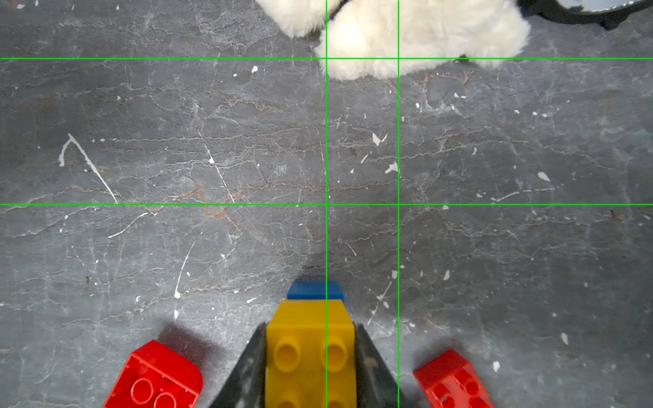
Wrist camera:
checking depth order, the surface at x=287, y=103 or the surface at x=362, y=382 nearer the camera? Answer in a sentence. It's the surface at x=362, y=382.
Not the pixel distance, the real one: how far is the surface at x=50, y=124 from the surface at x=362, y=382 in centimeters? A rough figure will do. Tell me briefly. Around 27 cm, point to point.
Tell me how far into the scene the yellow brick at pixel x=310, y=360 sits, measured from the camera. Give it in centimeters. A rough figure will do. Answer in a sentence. It's 7 cm away.
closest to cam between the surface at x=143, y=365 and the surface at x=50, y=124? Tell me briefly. The surface at x=143, y=365, I think.
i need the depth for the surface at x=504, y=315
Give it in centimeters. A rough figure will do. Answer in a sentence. The camera is 16 cm from the surface at x=504, y=315.
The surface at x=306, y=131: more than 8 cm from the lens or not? yes
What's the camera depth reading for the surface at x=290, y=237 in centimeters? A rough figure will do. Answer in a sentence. The camera is 17 cm from the surface at x=290, y=237.
